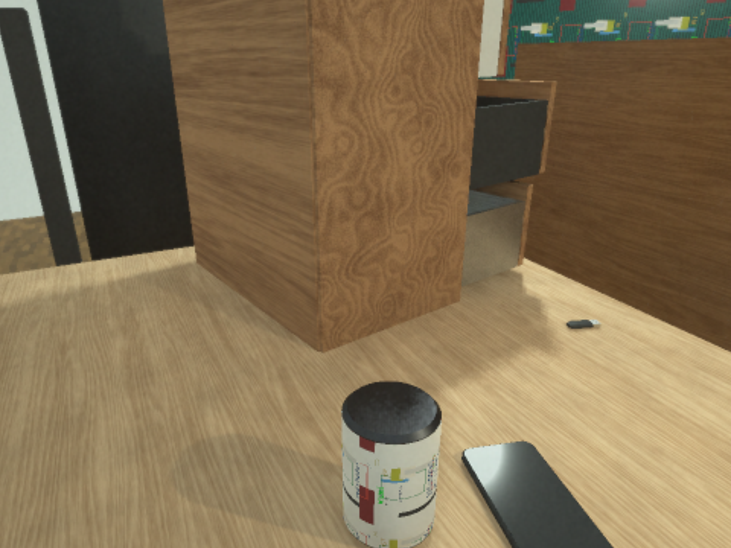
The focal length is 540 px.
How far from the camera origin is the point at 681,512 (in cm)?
45.7

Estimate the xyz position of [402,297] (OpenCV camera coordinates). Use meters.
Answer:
(0.050, 0.032, 0.746)

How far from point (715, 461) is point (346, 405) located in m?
0.36

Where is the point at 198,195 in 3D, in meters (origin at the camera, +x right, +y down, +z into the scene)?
(-0.279, -0.131, 0.885)

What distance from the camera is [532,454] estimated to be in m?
0.51

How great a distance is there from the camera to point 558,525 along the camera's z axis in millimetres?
430

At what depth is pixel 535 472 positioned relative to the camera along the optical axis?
48.3cm

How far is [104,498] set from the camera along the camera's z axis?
17.79 inches

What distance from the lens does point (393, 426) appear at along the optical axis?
0.38 metres

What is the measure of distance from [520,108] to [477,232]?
188 millimetres

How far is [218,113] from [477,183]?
1.258ft

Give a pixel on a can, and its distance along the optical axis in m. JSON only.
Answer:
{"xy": [390, 465], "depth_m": 0.376}

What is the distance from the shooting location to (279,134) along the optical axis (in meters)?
0.63

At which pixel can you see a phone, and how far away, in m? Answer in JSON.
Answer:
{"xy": [542, 519], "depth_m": 0.435}

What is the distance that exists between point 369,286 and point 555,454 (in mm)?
294

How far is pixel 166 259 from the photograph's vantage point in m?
0.99
